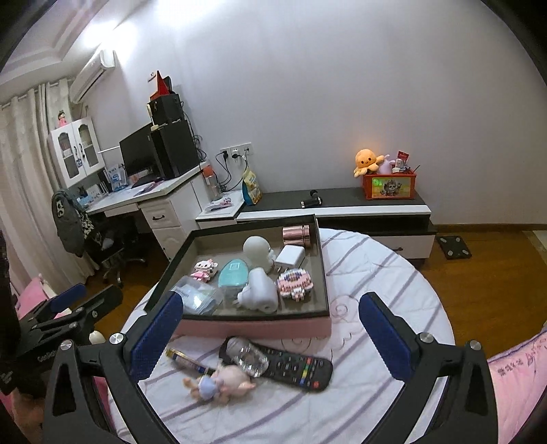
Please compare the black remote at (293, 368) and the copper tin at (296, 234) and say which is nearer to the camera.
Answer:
black remote
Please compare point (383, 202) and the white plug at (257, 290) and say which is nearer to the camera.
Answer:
white plug at (257, 290)
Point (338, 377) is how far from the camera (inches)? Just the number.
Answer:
7.6
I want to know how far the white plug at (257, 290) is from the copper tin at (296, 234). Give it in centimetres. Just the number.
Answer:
14.8
